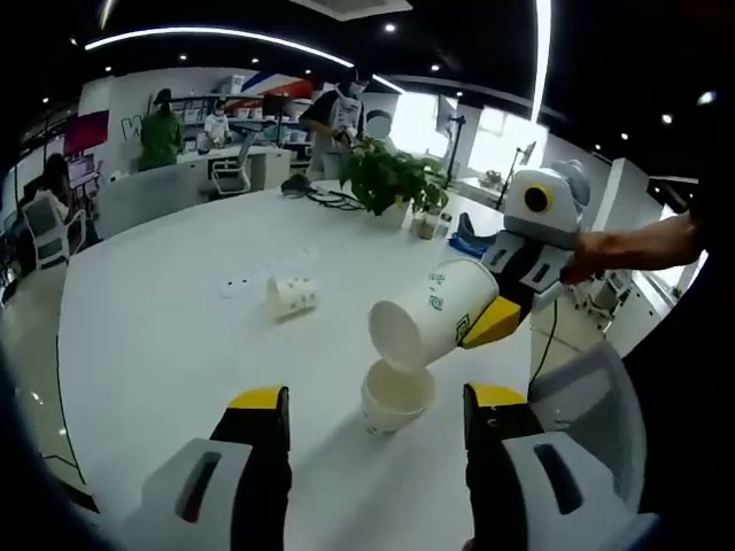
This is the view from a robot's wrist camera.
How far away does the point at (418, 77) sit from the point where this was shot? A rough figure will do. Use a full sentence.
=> The point at (418, 77) has a depth from the camera of 385 cm.
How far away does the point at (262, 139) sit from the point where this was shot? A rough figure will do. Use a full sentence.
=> The point at (262, 139) has a depth from the camera of 339 cm.
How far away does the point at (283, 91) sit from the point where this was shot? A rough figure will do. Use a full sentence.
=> The point at (283, 91) has a depth from the camera of 428 cm.
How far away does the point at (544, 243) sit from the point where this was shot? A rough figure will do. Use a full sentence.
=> The point at (544, 243) has a depth from the camera of 18 cm.
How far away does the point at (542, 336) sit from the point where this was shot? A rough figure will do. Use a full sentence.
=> The point at (542, 336) has a depth from the camera of 182 cm.
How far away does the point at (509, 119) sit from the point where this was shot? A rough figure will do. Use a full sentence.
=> The point at (509, 119) has a depth from the camera of 403 cm.
